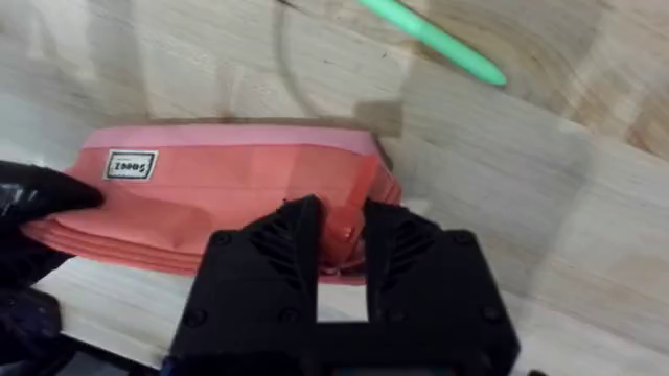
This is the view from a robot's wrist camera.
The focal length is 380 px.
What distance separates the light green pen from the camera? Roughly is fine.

20 cm

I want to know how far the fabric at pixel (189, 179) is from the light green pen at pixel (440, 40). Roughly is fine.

17 cm

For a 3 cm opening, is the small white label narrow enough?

Yes

